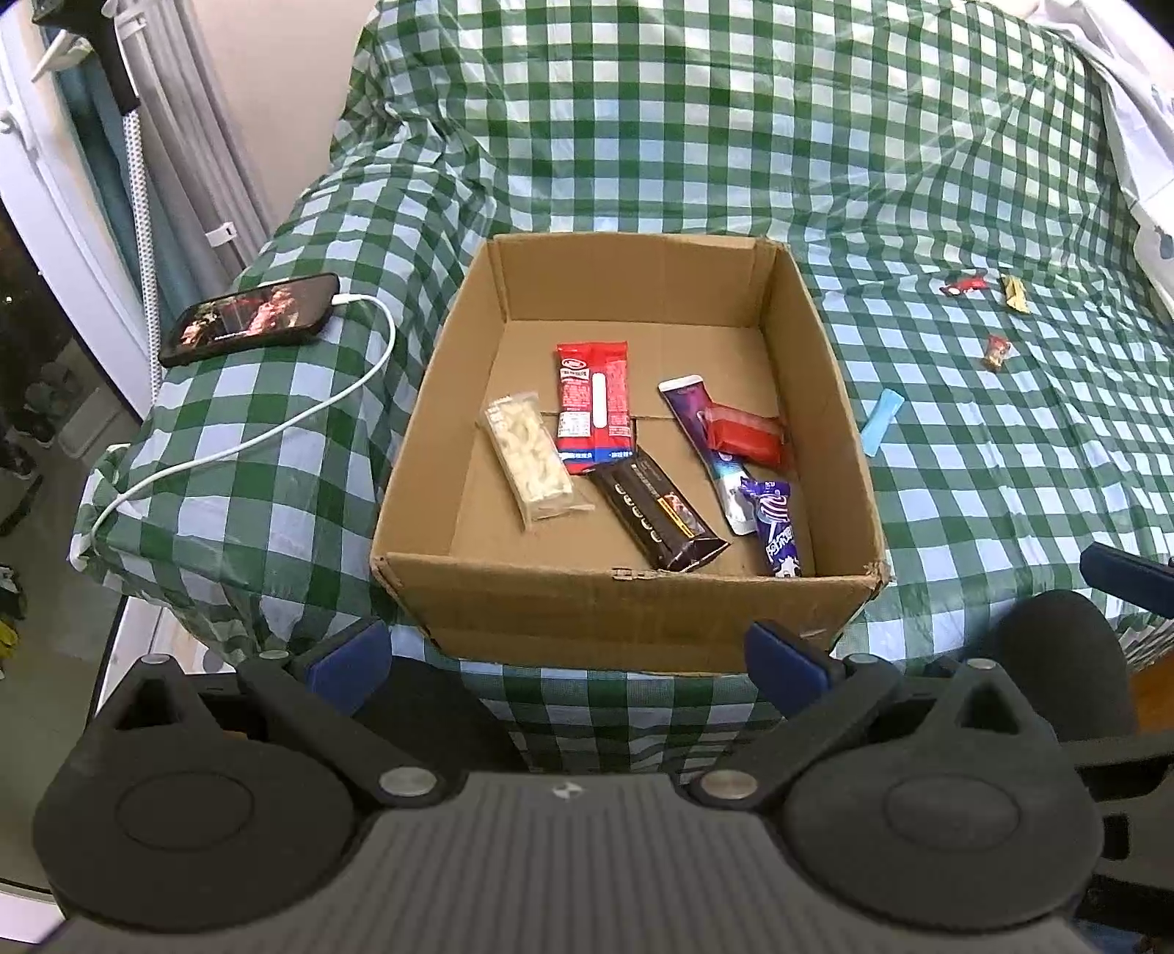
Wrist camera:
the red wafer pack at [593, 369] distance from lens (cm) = 46.4
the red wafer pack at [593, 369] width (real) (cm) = 5.5
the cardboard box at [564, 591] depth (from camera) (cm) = 27.3
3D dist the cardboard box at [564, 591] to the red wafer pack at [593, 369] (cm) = 24.7
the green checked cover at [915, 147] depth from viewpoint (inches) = 21.6
